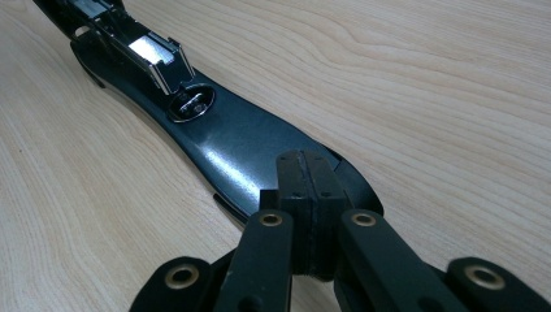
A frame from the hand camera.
**Question:** What is the distance between point (177,211) and point (373,241), measured point to point?
(A) 193 mm (B) 101 mm
**Answer:** (B) 101 mm

**Question:** In the actual world, the channel at pixel (146,50) is how far from point (269,68)?
(A) 75 mm (B) 149 mm
**Answer:** (A) 75 mm

**Question:** Which one is deeper in the image, point (350,202) or the channel at pixel (146,50)?
(A) point (350,202) (B) the channel at pixel (146,50)
**Answer:** (B) the channel at pixel (146,50)

**Question:** Which is the more distant of point (442,196) and point (254,109)?
(A) point (442,196) (B) point (254,109)
**Answer:** (B) point (254,109)

**Question:** how far away is point (373,241) from the camera in this shot
(A) 38 mm (B) 62 mm
**Answer:** (B) 62 mm

